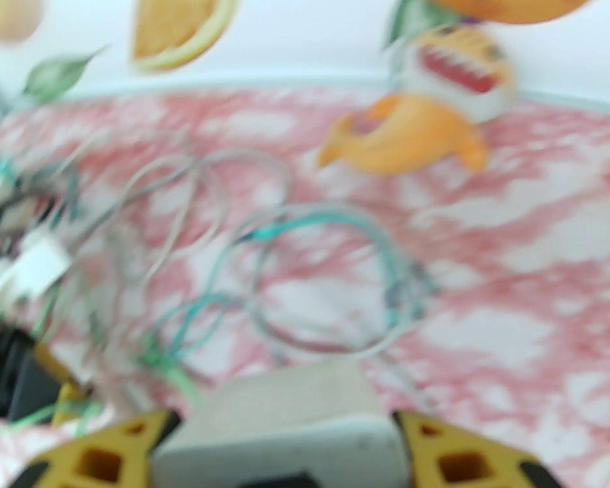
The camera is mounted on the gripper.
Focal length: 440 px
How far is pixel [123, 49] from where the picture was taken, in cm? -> Roughly 54 centimetres
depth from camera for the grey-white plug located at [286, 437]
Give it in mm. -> Roughly 66 millimetres
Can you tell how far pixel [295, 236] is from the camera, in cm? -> Roughly 40 centimetres
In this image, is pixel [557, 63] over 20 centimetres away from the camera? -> Yes
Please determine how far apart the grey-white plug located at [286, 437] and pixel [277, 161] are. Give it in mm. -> Roughly 402 millimetres
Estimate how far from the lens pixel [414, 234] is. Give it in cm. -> Roughly 38 centimetres
